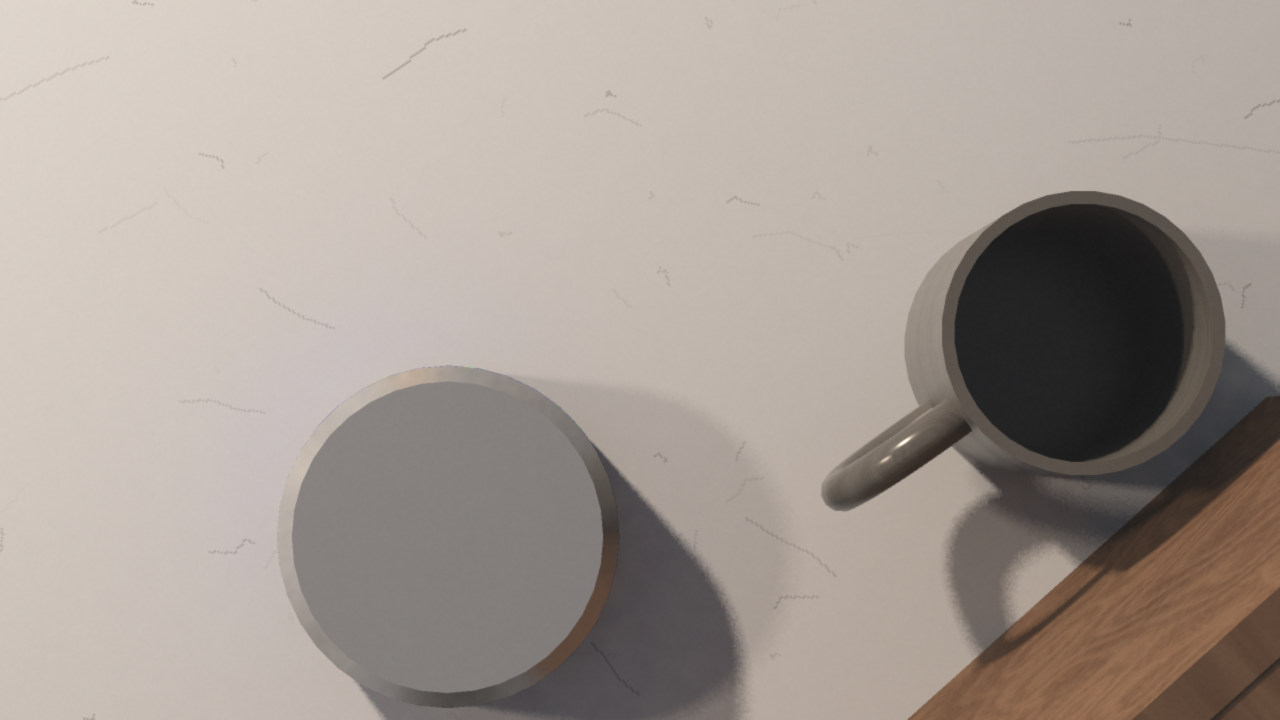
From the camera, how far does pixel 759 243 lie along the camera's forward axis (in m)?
0.89

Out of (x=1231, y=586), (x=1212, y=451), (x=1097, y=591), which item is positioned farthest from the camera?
(x=1212, y=451)

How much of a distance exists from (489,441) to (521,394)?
0.01 m

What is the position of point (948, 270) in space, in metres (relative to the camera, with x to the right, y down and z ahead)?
(0.074, -0.021, 0.817)

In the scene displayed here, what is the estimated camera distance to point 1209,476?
2.763ft

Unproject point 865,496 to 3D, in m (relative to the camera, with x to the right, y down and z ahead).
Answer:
(0.054, 0.032, 0.814)

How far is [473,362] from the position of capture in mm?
884

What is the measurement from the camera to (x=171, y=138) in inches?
34.84

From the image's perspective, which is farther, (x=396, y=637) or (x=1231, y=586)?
(x=396, y=637)

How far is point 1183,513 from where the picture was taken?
822 millimetres

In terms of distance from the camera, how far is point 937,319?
0.81m

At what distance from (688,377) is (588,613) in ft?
0.24

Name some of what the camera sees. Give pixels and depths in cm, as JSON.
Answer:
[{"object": "can", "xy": [448, 536], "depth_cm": 84.8}]

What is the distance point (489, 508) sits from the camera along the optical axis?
848 millimetres

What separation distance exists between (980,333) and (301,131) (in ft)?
0.60

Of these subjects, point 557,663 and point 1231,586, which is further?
point 557,663

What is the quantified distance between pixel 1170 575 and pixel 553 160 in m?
0.21

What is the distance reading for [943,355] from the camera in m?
0.79
